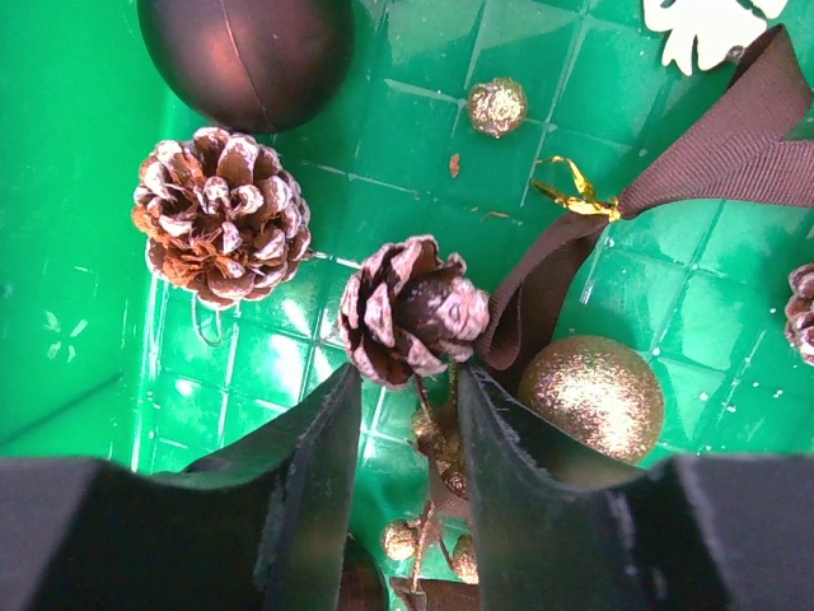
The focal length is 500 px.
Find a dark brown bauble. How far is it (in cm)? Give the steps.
Location: (243, 52)
Endpoints: (157, 67), (347, 67)
Size in the image = 347 - 157 = 190 px
Physical size ≈ 4.2 cm
Depth = focal length * physical size / size in the image = 500 * 4.2 / 190 = 11.1 cm
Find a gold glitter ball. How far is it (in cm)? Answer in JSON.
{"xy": [592, 396], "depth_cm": 12.3}
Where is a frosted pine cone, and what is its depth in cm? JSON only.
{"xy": [410, 309], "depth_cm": 12.5}
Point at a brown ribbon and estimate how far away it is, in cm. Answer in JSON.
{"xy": [712, 153], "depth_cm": 11.8}
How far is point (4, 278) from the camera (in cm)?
11.0
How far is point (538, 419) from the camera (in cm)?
9.8
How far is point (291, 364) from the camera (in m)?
0.17
